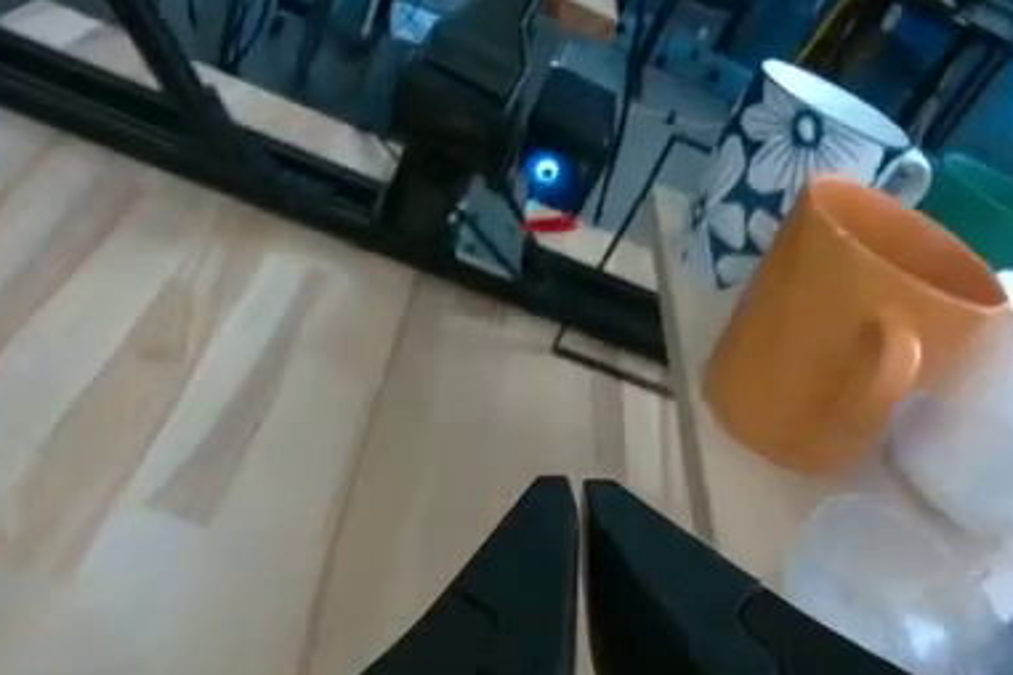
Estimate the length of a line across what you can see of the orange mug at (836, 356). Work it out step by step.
Physical size ≈ 11.9 cm
Endpoints: (773, 458), (924, 217)
Size in the image = √((924 − 773)² + (458 − 217)²) = 284 px
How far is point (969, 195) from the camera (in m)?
0.422
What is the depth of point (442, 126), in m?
0.575
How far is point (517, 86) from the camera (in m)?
0.558
